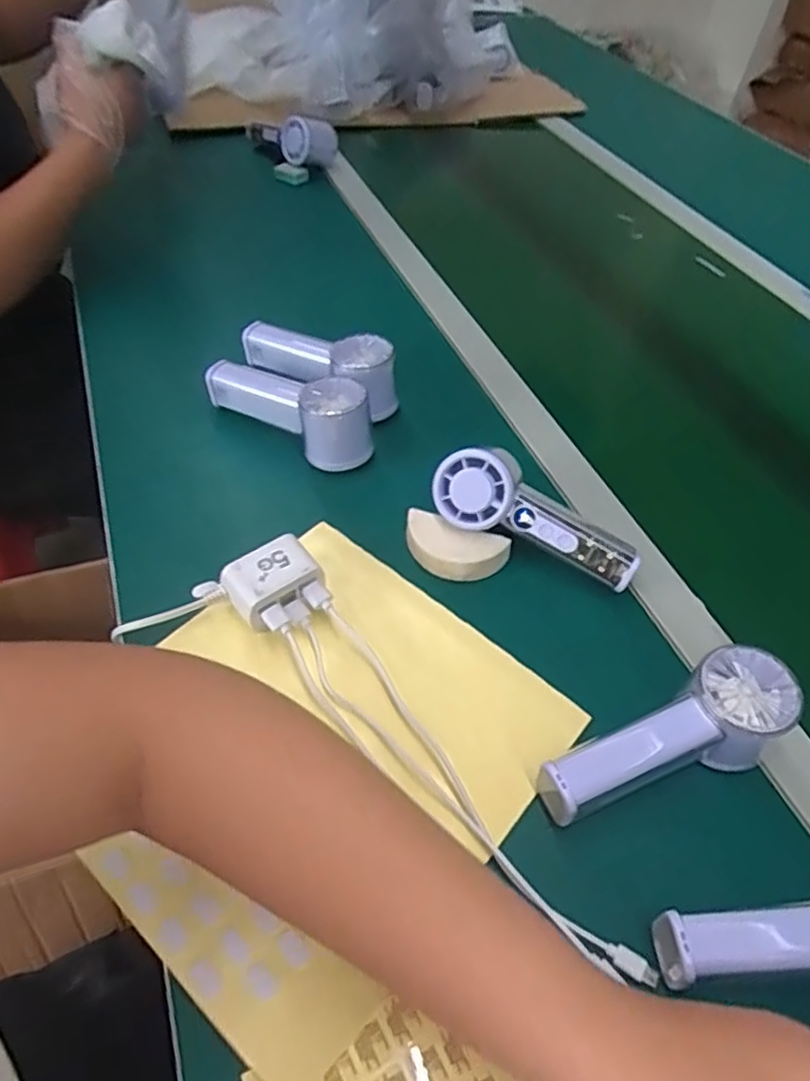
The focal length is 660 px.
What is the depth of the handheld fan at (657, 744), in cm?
38.5
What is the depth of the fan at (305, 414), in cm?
56.8
